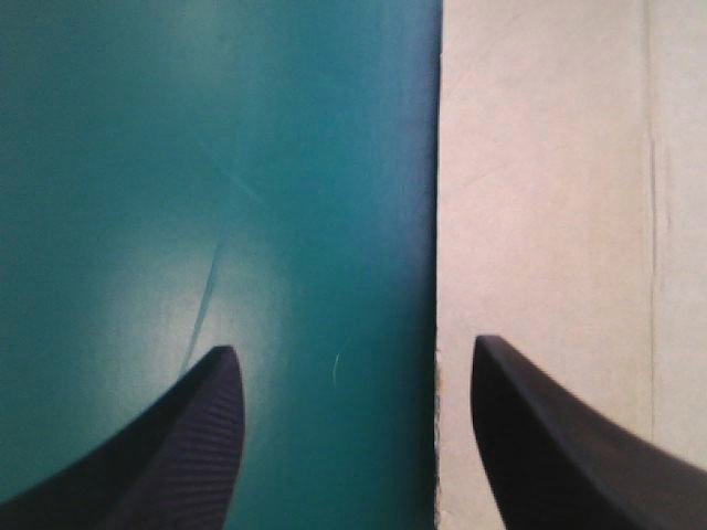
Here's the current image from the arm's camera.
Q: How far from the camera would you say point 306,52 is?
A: 28 centimetres.
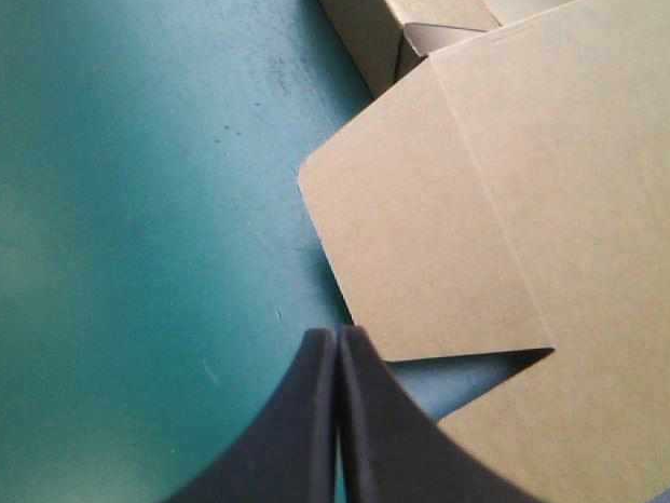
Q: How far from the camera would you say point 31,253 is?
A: 36 centimetres.
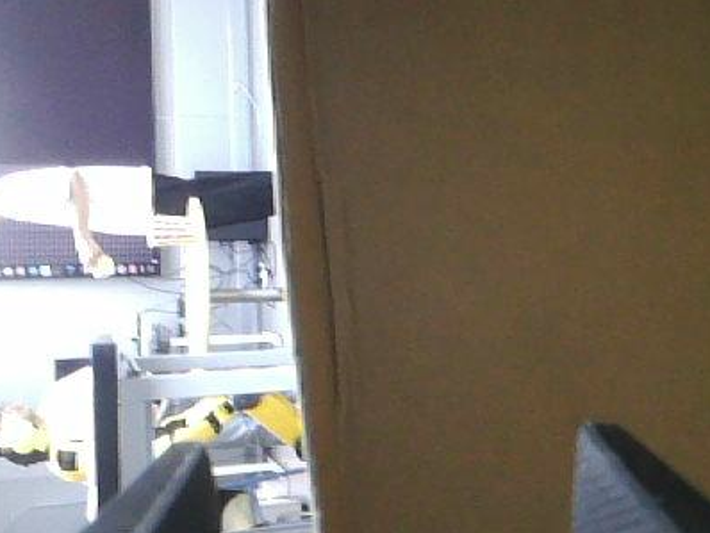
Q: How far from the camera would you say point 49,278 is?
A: 441 centimetres.
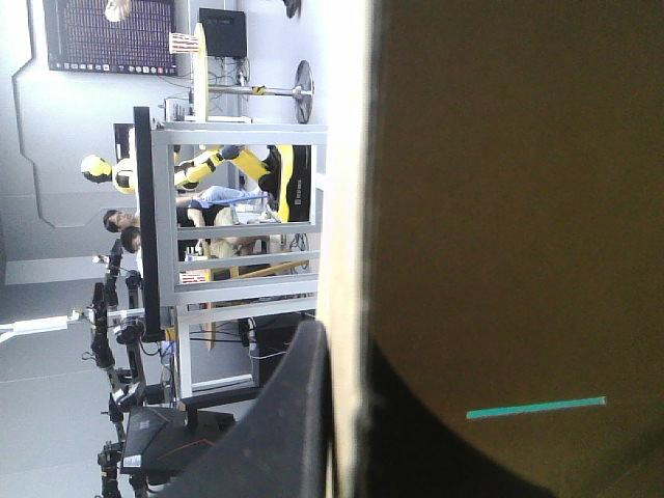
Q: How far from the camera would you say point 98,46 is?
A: 402 centimetres.
